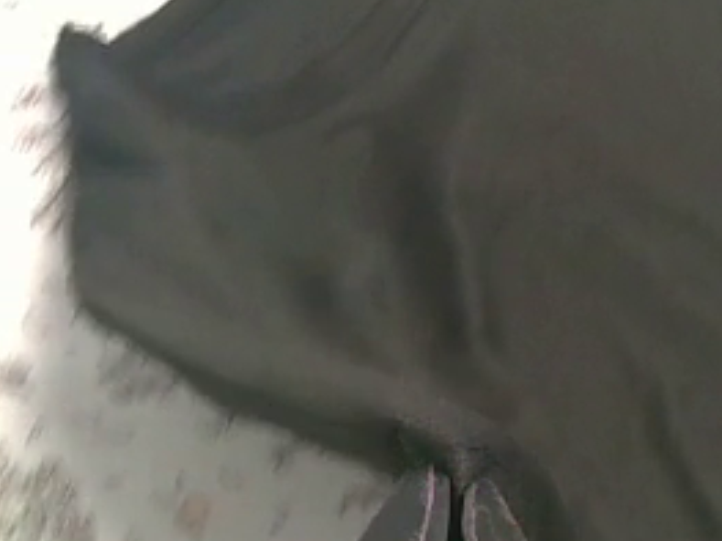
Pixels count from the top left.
Between pixel <687, 26> and pixel <141, 308>, the object deeper in the scene is pixel <687, 26>.
Pixel <133, 102> has a depth from the camera of 0.352 meters.
Pixel <413, 199> sits 0.367 meters from the camera.
The camera's distance to pixel <28, 113> comes out to 0.343 meters.
The Euclidean distance from pixel <413, 199> to pixel <133, 102> measures 0.094 meters.
